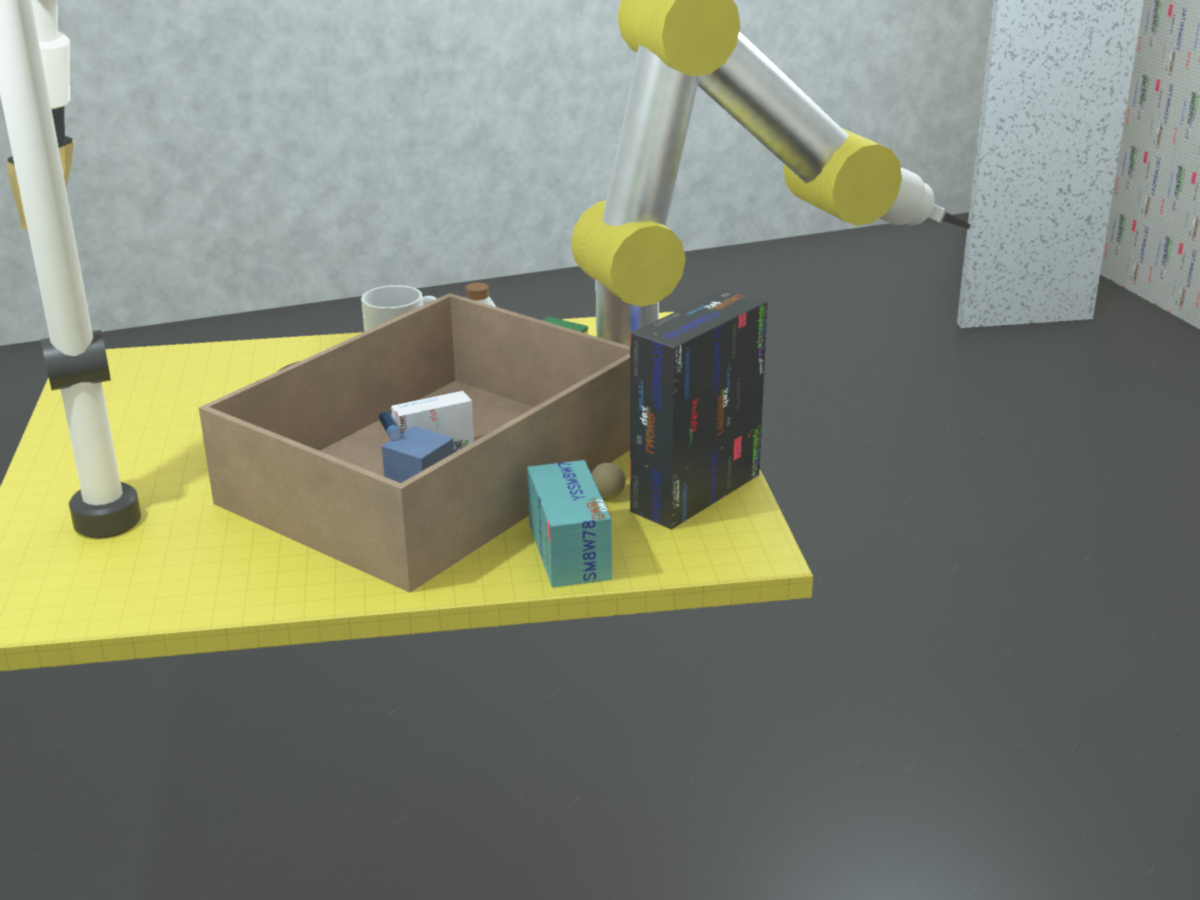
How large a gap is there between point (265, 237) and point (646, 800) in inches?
97.69

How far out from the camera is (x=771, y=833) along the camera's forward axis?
2.456m

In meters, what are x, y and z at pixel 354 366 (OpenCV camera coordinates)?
(-0.291, -0.099, 1.743)

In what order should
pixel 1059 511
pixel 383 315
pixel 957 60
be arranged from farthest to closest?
pixel 957 60
pixel 1059 511
pixel 383 315

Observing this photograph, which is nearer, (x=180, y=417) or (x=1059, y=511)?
(x=180, y=417)

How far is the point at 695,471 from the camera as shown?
1.574 m

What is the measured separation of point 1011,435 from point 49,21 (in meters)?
2.654

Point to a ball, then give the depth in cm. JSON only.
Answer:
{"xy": [609, 480], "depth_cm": 161.1}

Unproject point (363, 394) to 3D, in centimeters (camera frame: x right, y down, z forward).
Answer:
(-28.5, -6.7, 177.0)

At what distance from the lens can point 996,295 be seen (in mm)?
4264

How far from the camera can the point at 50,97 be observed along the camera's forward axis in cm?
173.4

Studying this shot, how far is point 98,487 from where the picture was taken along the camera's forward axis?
61.25 inches

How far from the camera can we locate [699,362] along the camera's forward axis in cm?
151.5

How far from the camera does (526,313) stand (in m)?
4.438

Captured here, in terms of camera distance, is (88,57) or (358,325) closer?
(88,57)

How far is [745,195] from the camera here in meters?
4.876

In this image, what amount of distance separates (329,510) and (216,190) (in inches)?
118.62

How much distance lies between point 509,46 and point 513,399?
278.2 cm
